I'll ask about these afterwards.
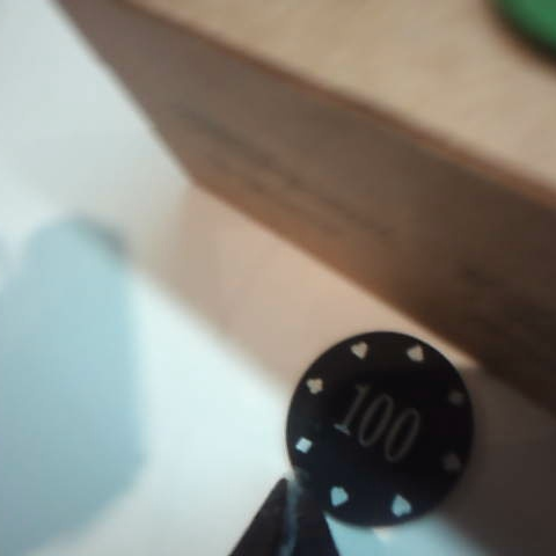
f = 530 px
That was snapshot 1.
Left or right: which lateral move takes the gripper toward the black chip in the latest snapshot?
right
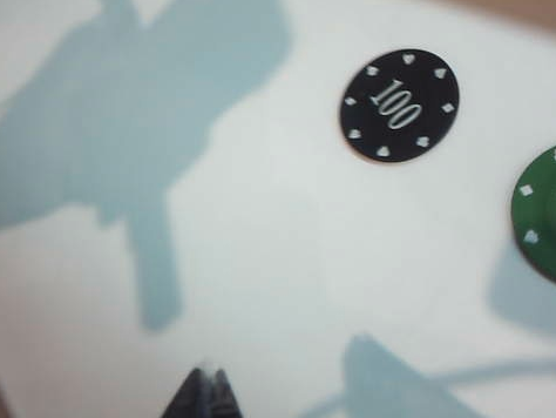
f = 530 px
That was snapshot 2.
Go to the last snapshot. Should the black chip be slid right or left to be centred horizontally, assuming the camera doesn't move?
left
